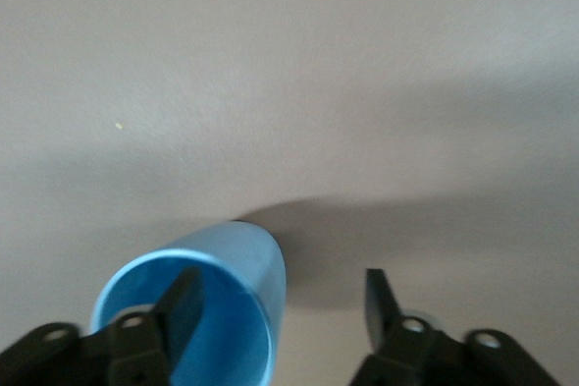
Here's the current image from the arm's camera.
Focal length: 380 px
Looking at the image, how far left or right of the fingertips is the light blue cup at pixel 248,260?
left: 0.016 metres
